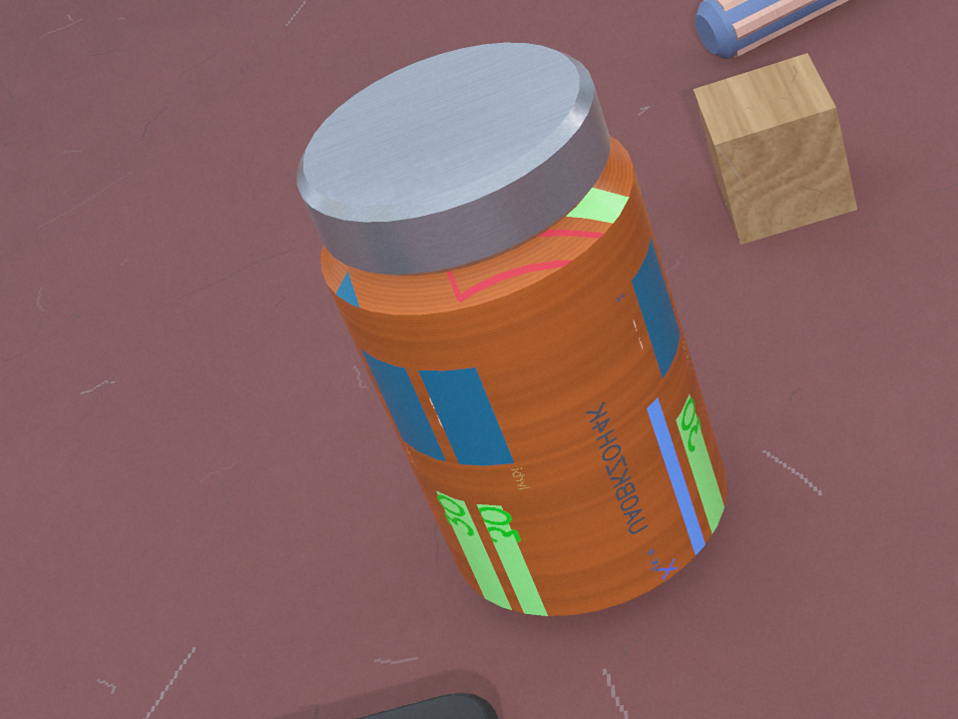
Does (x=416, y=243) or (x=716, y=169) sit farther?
(x=716, y=169)

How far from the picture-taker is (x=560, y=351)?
27.5 cm

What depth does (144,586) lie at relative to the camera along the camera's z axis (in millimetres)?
371

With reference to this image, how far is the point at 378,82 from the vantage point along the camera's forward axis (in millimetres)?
298

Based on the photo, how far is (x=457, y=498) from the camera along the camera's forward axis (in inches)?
11.85

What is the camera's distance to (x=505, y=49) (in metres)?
0.292

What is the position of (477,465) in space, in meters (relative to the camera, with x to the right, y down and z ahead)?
(0.000, 0.020, 0.291)

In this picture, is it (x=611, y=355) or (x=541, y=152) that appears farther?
(x=611, y=355)

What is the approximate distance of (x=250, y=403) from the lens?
41.5 cm

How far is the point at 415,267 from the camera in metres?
0.266

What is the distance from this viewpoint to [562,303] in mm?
270

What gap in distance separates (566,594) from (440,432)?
0.045 metres

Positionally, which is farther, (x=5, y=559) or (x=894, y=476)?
(x=5, y=559)

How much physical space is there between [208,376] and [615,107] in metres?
0.148

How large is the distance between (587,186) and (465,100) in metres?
0.029

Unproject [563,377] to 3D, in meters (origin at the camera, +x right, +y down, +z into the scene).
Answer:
(0.015, 0.003, 0.278)

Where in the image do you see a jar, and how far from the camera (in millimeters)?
(518, 325), 269 millimeters

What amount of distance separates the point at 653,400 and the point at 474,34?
0.936ft
